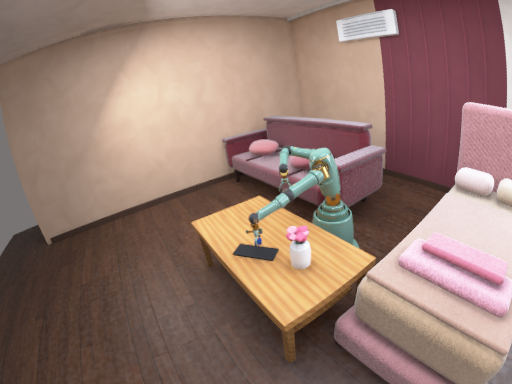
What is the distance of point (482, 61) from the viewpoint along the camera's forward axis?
1716 millimetres

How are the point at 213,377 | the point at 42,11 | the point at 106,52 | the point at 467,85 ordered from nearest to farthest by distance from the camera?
1. the point at 213,377
2. the point at 42,11
3. the point at 467,85
4. the point at 106,52

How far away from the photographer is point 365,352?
1.018 meters

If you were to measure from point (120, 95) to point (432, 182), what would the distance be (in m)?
4.594

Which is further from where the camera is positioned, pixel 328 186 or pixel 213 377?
pixel 328 186

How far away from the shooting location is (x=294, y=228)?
133.4 cm

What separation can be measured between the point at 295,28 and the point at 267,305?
15.553ft

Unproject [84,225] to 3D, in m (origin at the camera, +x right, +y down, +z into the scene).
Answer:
(-2.638, 0.515, 3.179)

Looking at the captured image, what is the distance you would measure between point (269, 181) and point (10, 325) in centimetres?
357.9

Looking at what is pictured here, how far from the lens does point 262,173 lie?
3.254 meters

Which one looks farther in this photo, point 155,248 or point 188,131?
point 188,131

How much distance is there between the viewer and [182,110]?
11.782 feet

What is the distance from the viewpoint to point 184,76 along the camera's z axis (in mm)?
3439

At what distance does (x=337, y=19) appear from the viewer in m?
3.207

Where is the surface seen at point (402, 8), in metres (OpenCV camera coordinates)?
(1.942, -2.432, 2.258)

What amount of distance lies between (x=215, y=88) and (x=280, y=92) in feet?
4.310

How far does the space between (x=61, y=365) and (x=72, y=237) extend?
2.399 meters

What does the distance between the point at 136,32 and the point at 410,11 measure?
381.5 cm

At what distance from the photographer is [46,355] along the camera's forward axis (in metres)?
1.199

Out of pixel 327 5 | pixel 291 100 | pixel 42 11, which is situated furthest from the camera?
pixel 291 100

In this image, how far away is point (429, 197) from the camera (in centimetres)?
271.1

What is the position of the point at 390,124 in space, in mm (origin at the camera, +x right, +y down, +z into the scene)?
(1991, -999, 3225)

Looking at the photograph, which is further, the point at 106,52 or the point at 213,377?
the point at 106,52
